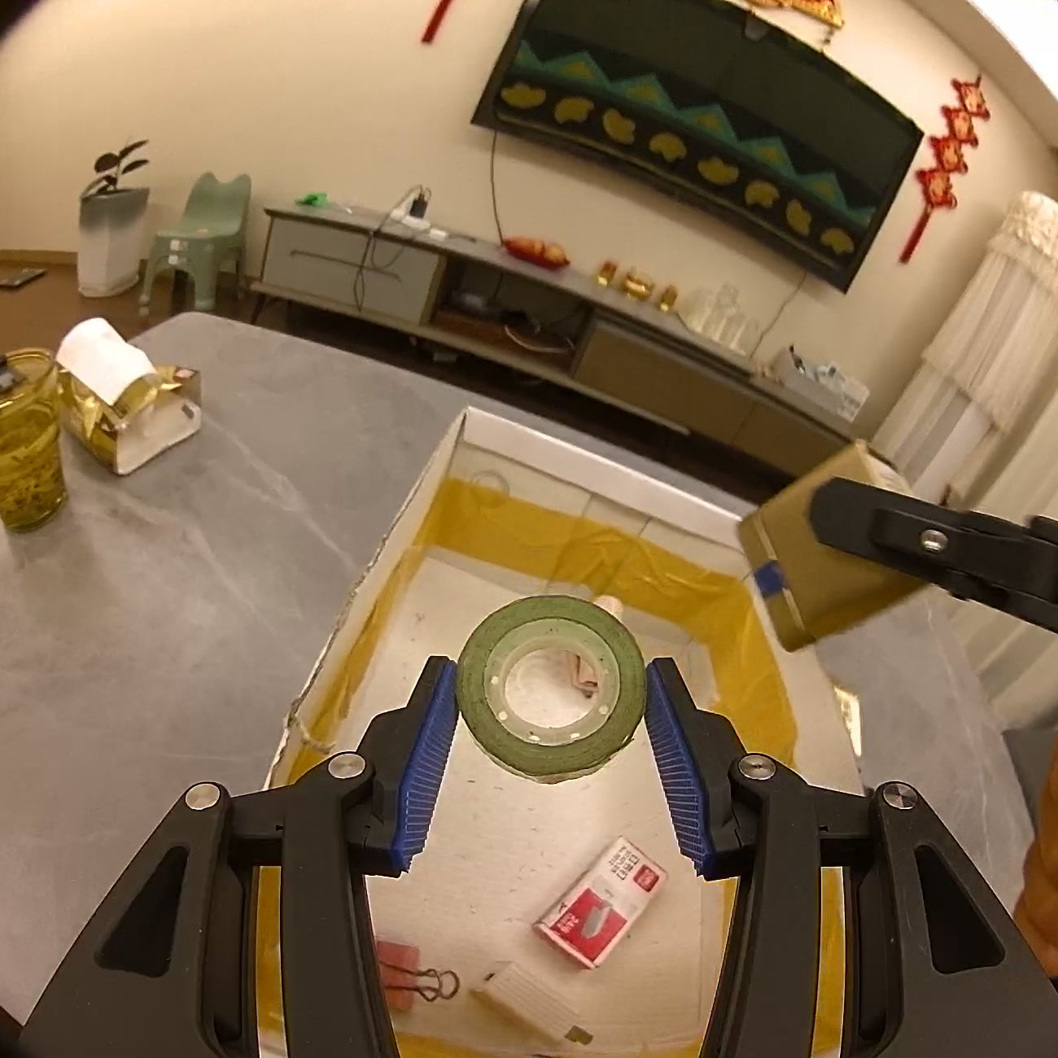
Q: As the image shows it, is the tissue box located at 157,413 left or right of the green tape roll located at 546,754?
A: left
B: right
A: A: left
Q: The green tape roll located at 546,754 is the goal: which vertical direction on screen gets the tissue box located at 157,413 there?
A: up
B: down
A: B: down
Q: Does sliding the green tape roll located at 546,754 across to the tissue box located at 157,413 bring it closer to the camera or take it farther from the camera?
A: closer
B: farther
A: B: farther
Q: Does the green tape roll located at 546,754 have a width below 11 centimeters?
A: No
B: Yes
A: B: Yes
